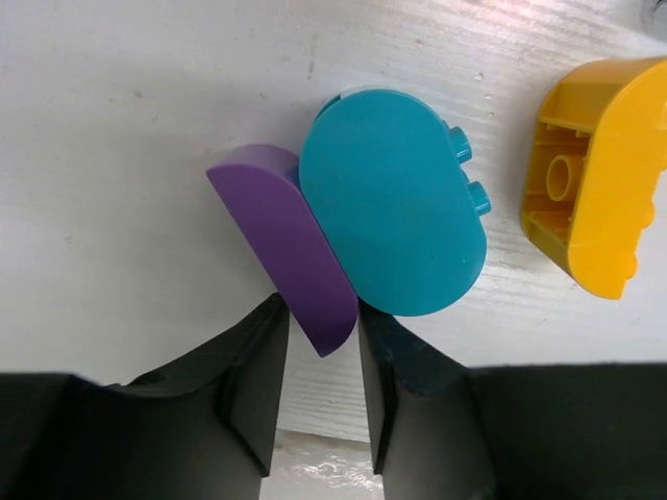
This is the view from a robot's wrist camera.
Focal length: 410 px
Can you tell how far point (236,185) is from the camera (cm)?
10.5cm
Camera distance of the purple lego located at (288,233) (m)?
0.108m
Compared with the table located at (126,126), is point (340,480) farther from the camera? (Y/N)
Y
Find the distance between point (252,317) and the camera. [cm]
11.5cm
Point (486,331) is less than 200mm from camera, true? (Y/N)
Y
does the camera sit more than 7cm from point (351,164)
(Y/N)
Y
